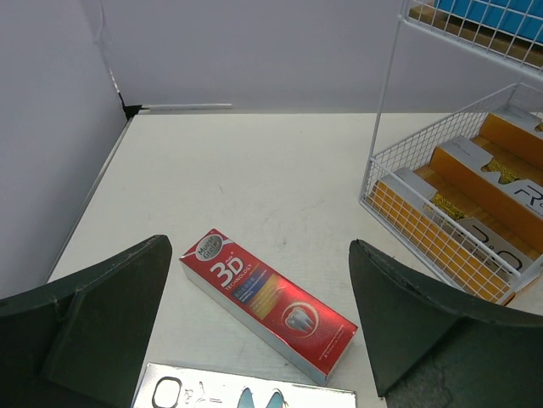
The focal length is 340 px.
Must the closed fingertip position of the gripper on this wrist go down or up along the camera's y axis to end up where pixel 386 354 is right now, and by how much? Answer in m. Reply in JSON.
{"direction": "down", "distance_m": 0.029}

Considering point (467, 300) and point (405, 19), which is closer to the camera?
point (467, 300)

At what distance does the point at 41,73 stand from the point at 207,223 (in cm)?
30.8

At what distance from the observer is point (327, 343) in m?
0.30

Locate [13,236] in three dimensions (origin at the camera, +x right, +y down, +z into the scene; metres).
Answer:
(-0.317, 0.036, 0.409)

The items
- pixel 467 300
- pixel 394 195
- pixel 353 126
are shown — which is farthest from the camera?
pixel 353 126

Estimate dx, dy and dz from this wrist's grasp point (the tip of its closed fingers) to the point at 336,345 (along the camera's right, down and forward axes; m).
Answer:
(0.065, 0.106, 0.149)

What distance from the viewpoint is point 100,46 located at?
1.899 ft

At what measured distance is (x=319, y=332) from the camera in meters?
0.31

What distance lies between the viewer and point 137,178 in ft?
1.69

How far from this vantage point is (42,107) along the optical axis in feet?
1.50

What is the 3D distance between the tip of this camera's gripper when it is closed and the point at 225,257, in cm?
22.5

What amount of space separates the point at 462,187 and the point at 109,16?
0.60 m

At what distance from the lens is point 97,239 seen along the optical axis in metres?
0.44

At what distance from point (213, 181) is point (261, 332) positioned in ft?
0.81

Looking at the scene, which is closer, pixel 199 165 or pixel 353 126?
pixel 199 165

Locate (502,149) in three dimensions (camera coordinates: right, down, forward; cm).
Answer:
(35.1, -8.8, 49.7)

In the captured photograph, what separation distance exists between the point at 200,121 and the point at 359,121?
0.925 feet

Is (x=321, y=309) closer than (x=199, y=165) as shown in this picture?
Yes

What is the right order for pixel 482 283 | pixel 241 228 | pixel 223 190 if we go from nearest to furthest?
1. pixel 482 283
2. pixel 241 228
3. pixel 223 190

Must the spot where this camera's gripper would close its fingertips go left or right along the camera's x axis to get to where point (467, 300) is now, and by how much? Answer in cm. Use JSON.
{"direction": "right", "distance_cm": 5.4}

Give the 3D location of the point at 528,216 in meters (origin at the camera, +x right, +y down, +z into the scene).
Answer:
(0.292, 0.010, 0.372)

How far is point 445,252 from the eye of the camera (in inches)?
14.17

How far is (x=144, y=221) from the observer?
0.46 m

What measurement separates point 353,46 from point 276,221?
1.104ft

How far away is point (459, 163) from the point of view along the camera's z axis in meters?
0.43

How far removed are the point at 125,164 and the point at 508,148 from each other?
59.1cm
